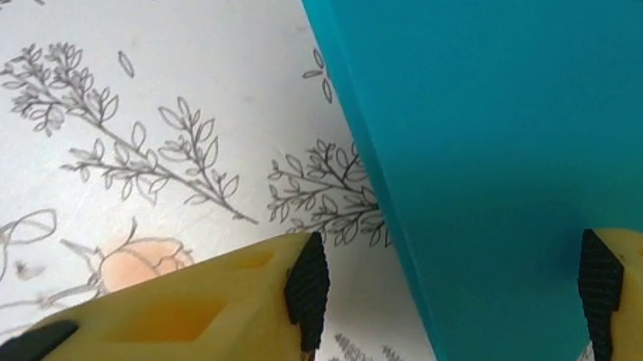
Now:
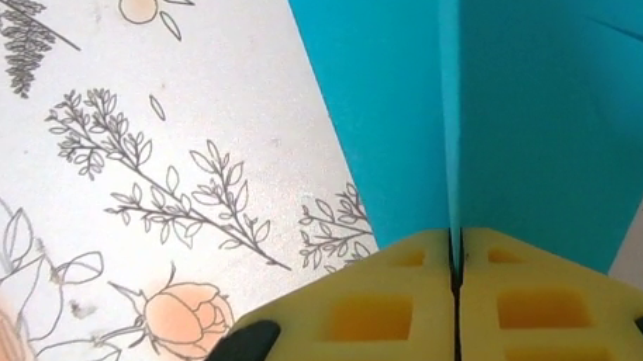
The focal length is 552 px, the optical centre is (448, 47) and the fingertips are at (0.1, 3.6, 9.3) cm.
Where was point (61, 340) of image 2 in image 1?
[2, 303]
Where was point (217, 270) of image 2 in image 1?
[181, 225]
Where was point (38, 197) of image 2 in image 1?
out of view
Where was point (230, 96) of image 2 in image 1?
[204, 54]
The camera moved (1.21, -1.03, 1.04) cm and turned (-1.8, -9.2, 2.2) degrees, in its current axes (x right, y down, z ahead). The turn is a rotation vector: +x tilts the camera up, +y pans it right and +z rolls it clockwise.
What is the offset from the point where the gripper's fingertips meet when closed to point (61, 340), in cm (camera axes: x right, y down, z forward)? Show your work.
Match in image 1: (2, 303)
Lens distortion: small
Without the rotation = (2, 303) rotated by (1.8, 9.2, -2.2) degrees = (146, 271)
Parallax in x = 146 - 61 = 85 px
Pixels from centre = 146 - 448 = -302 px
Depth = (focal length × move right - pixels from centre × move ahead) / parallax = (552 × 1.21 - (-302) × 1.04) / 85 = (667.92 - (-314.08)) / 85 = 982 / 85 = 11.6 cm
Right of the camera ≈ -8.3 cm
Down from the camera ≈ 6.3 cm
From the fingertips = (right, down, depth) - fingertips = (-8.3, 6.3, 11.6) - (0.1, 3.6, 9.3) = (-8.4, 2.7, 2.3) cm
Would closing now pinch that exact spot? no
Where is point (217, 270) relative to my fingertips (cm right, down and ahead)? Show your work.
Match in image 1: (181, 225)
Lens distortion: small
Without the rotation = (181, 225) rotated by (1.8, 9.2, -2.2) degrees = (291, 204)
Parallax in x = 291 - 217 = 74 px
Pixels from centre = 291 - 448 = -157 px
Depth = (focal length × move right - pixels from centre × move ahead) / parallax = (552 × 1.21 - (-157) × 1.04) / 74 = (667.92 - (-163.28)) / 74 = 831.2 / 74 = 11.2 cm
Right of the camera = (x - centre x) × depth / focal length = (217 - 448) × 11.2 / 552 = -4.7 cm
Down from the camera = (y - centre y) × depth / focal length = (270 - 47) × 11.2 / 552 = 4.5 cm
From the fingertips = (right, down, depth) - fingertips = (-4.7, 4.5, 11.2) - (0.1, 3.6, 9.3) = (-4.8, 0.9, 1.9) cm
Would closing now pinch that exact spot? maybe
